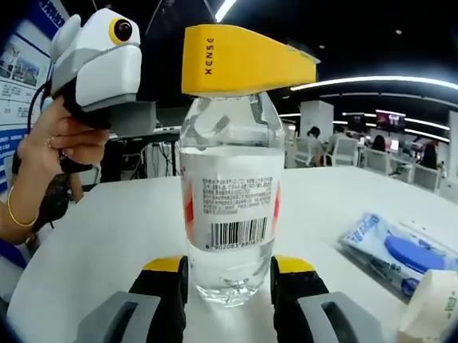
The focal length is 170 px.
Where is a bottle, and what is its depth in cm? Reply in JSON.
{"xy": [232, 135], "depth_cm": 6.6}
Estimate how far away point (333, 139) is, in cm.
226.2
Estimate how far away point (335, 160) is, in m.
2.236
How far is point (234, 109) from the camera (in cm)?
6.6
